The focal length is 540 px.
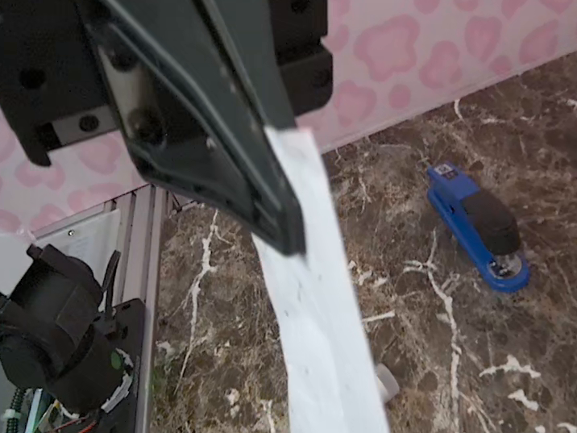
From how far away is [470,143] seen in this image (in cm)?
60.3

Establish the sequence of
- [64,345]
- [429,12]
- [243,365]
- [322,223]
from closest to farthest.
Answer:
[322,223]
[64,345]
[243,365]
[429,12]

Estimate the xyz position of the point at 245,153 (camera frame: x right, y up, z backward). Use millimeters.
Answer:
(-8, 12, -110)

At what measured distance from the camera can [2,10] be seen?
13.4 centimetres

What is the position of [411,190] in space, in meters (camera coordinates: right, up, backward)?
(0.136, 0.025, -0.582)

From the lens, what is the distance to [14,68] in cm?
14.6

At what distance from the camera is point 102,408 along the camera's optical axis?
19.77 inches

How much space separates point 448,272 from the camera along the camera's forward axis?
485mm

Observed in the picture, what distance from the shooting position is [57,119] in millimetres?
169

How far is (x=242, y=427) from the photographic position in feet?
1.487

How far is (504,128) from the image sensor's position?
599 mm

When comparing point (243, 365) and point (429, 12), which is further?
point (429, 12)

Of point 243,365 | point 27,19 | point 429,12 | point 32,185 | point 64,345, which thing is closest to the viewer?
point 27,19

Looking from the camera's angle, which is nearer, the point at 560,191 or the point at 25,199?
the point at 560,191

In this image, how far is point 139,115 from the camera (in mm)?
154

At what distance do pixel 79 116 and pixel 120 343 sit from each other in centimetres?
43.4

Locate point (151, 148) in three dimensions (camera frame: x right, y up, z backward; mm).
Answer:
(-38, 18, -158)

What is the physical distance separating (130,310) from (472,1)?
0.549 metres

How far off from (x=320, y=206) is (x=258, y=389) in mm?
397

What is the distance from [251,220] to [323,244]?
24 mm

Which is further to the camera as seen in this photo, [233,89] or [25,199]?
[25,199]

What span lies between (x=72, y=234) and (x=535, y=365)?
606mm

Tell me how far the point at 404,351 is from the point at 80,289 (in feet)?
0.891
